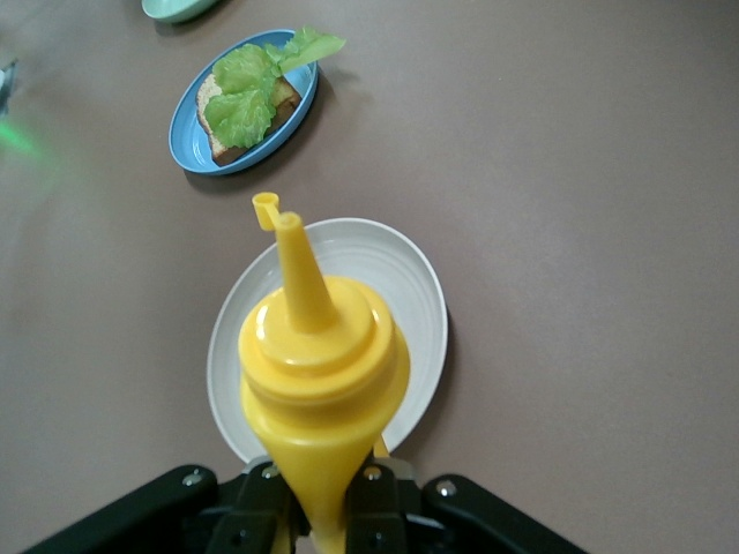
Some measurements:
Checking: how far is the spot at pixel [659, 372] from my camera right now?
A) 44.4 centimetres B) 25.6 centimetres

B

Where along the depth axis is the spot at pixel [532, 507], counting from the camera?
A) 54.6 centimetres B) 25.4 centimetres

B

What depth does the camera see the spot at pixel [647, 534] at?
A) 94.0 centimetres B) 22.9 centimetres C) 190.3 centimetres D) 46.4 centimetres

B

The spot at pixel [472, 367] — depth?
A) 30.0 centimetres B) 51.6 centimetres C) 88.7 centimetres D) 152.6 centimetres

A

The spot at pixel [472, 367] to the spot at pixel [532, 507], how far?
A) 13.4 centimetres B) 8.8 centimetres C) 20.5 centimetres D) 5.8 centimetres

B

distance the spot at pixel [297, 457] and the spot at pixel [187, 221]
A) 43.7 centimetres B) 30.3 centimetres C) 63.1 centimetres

A

